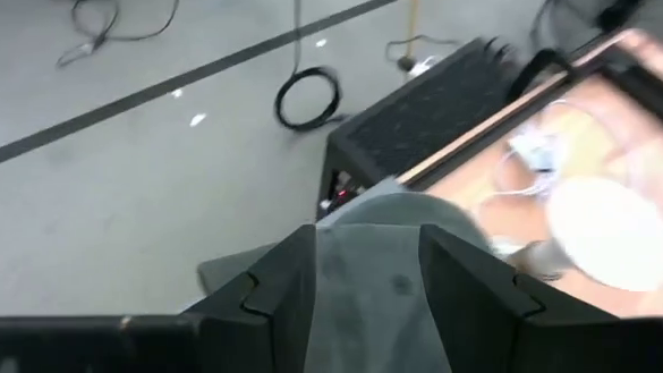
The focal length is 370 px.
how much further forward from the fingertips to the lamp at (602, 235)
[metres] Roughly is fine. 0.15
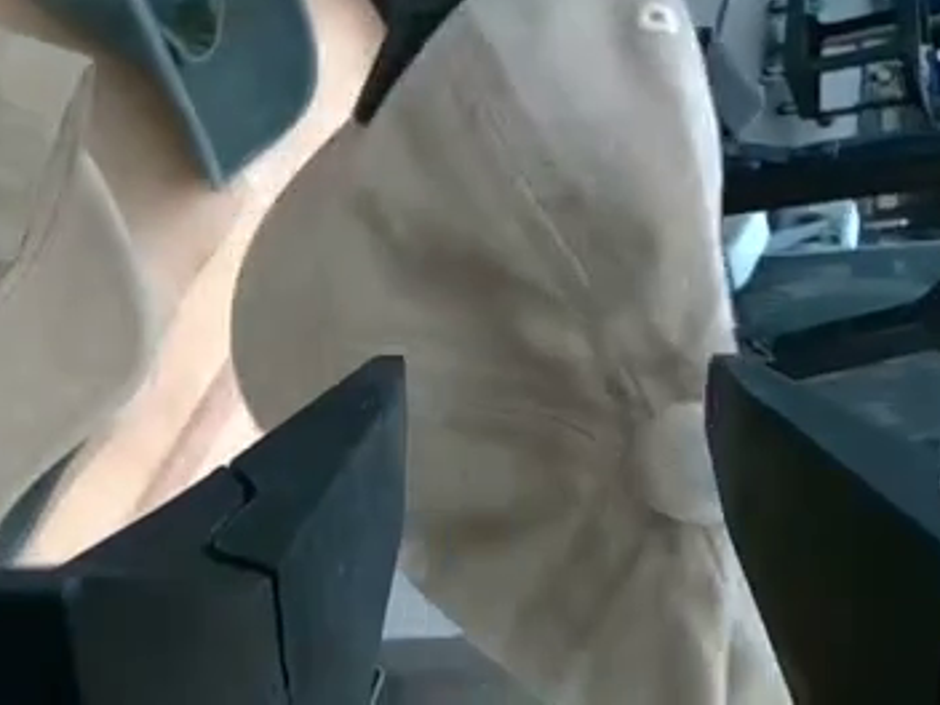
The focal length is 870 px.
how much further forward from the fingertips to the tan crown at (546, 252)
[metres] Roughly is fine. 0.05
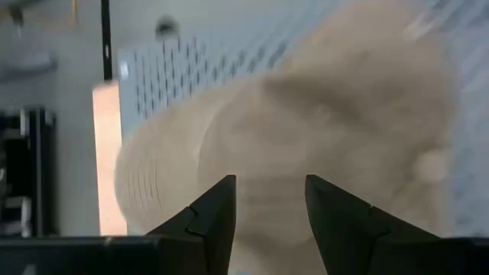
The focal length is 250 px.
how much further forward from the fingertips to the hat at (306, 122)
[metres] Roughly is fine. 0.07
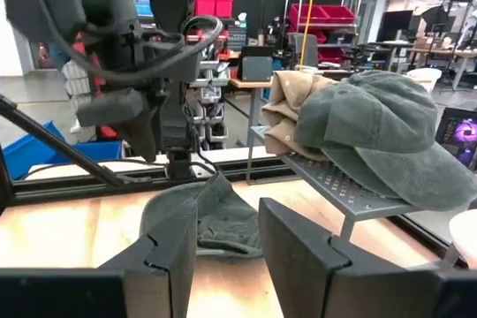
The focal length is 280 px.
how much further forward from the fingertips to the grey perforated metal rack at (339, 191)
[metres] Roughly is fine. 0.24
